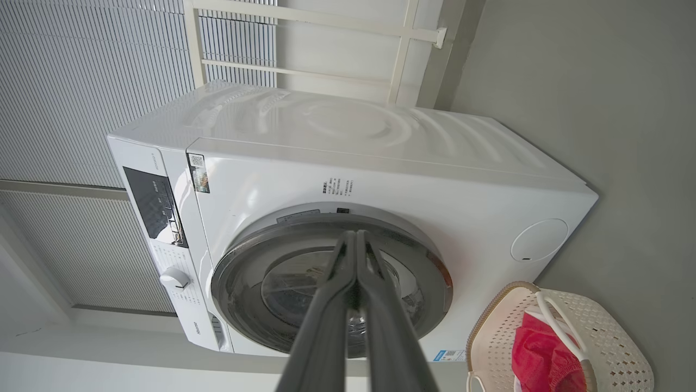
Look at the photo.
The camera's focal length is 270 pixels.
Say the depth of the point at 305,249. Use a full sentence.
Answer: By my estimate, the point at 305,249 is 47.6cm from the camera.
Is the distance from the camera to the point at 229,209 smaller than the distance from the camera to the point at 242,24? Answer yes or no.
Answer: Yes
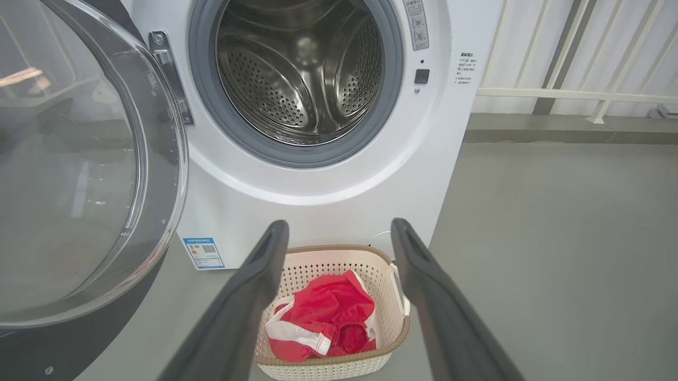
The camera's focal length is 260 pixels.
Say the depth of the point at 58,357. Use a full sentence.
Answer: By my estimate, the point at 58,357 is 23.7cm from the camera.
Is the distance from the camera to the point at 183,105 smaller than the distance from the camera to the point at 497,330? Answer yes or no.
Answer: Yes
